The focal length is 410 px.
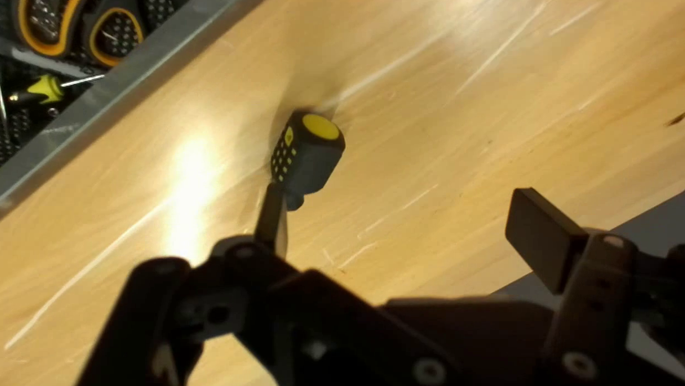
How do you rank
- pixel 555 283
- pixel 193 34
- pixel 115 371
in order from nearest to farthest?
pixel 115 371
pixel 555 283
pixel 193 34

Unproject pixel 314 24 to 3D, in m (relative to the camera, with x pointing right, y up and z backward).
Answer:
(-0.018, 0.104, -0.252)

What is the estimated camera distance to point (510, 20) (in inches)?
11.71

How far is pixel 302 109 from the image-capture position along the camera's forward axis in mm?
292

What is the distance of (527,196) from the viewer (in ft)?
0.49

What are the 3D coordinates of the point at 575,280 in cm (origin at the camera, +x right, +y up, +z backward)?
(5.3, -2.0, -9.3)

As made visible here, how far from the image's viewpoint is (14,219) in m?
0.28

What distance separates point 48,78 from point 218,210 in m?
0.17

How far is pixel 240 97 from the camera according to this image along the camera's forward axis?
0.27m

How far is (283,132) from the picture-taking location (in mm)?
289

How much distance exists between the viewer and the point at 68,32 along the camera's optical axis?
0.31m

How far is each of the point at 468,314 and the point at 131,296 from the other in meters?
0.08

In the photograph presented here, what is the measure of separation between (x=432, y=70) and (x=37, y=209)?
295 millimetres

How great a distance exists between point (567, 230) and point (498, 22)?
22.0 cm

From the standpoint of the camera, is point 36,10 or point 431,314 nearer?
point 431,314

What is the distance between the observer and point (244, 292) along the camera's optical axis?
0.11 metres

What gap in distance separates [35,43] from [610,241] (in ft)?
1.26

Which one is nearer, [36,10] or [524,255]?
[524,255]

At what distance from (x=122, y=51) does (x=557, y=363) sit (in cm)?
38.4

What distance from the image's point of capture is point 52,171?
0.27m

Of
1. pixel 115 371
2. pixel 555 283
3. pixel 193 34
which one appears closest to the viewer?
pixel 115 371

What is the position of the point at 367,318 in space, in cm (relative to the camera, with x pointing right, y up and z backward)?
(0.5, -2.5, -7.9)

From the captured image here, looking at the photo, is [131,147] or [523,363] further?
[131,147]
